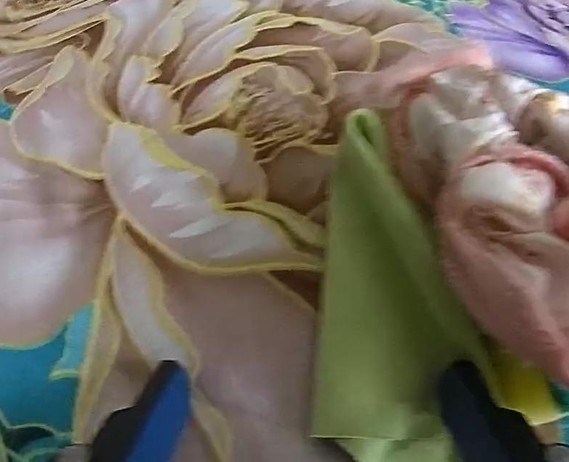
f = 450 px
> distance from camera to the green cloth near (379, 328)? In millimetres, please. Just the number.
109
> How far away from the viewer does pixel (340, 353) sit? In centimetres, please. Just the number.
11.0
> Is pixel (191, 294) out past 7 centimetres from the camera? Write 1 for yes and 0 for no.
1
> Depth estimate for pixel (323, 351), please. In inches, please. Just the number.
4.5
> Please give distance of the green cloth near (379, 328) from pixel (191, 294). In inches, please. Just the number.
2.3
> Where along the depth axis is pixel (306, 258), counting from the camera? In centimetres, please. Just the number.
13.6
